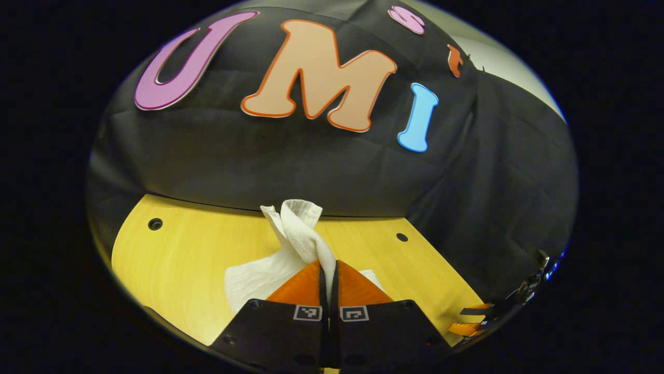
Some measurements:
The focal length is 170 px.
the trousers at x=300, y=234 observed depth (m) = 0.165
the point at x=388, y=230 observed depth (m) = 0.634
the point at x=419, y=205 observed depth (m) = 0.721
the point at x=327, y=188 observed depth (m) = 0.492
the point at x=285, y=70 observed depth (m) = 0.246
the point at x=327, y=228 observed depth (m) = 0.558
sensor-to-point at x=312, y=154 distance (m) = 0.409
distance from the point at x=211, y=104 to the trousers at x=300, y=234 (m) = 0.349
